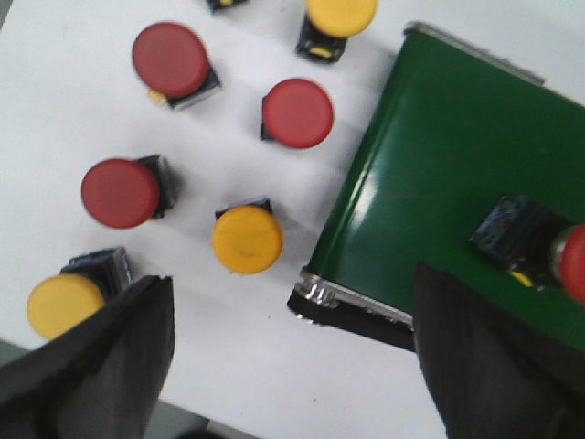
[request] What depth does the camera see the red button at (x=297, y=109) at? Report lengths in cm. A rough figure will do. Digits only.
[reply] 24
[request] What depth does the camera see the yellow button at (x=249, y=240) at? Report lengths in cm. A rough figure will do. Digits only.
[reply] 24
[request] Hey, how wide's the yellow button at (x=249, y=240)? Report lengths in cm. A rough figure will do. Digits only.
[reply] 4
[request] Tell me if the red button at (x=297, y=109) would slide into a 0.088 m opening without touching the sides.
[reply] Yes.
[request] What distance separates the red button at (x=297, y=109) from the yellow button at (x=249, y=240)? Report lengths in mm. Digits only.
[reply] 74
